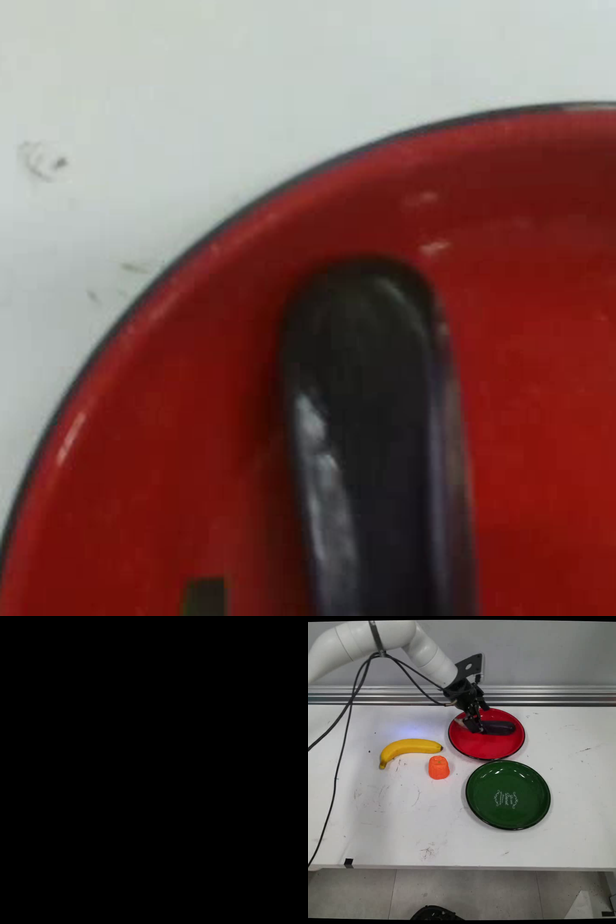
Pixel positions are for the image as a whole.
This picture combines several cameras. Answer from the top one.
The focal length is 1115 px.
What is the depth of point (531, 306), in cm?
27.5
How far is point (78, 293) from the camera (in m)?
0.308
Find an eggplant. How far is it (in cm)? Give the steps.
Pixel: (373, 522)
Edges: (302, 537), (469, 516)
Size in pixels = √((469 − 302)² + (537 − 516)²) = 168 px
Physical size ≈ 3.6 cm
Distance = focal length × physical size / size in pixels = 1115 × 3.6 / 168 = 23.9 cm
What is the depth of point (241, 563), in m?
0.272
